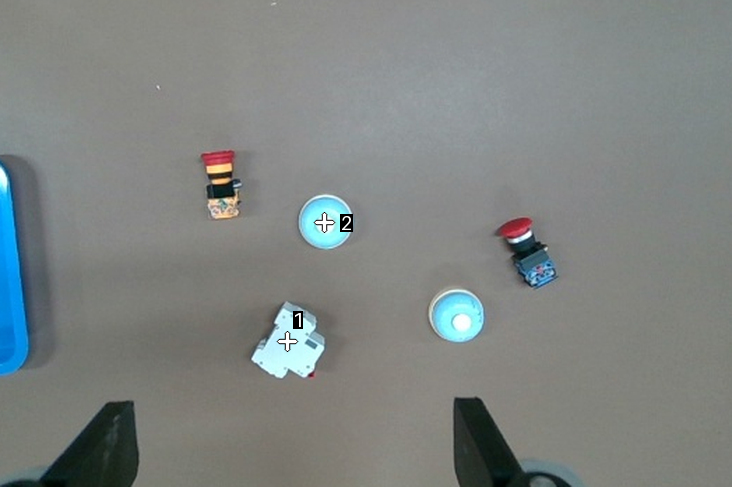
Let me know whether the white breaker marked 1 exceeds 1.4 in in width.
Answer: Yes
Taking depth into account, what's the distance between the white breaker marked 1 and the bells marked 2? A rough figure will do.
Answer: Approx. 6 in
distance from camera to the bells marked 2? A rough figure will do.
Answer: Approx. 24 in
